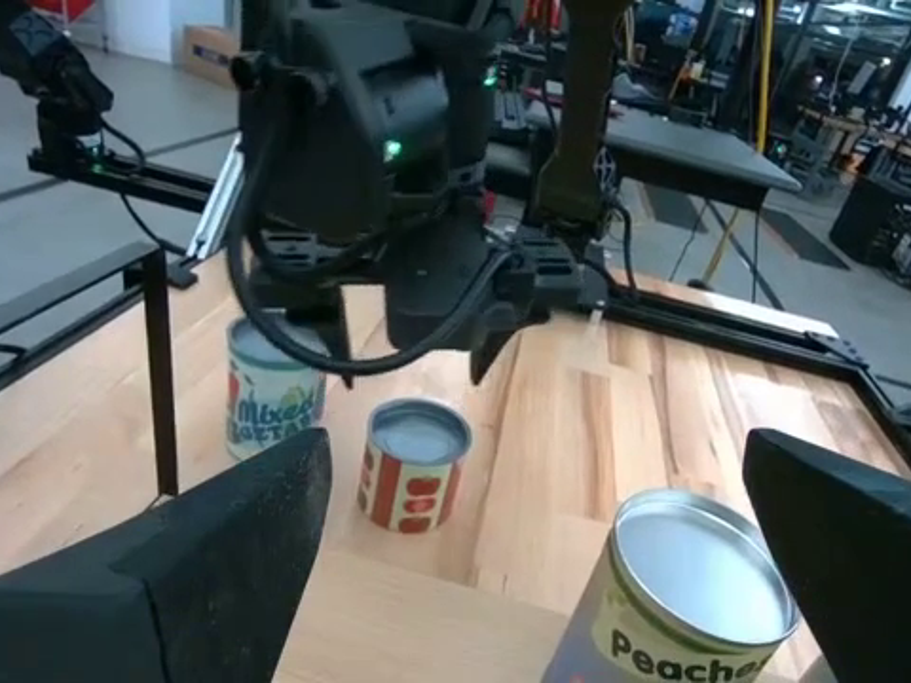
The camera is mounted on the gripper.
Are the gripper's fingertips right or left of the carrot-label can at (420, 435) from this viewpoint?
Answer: right
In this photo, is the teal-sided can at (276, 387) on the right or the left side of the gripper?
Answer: left
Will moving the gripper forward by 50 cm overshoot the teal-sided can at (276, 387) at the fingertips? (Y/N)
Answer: Y
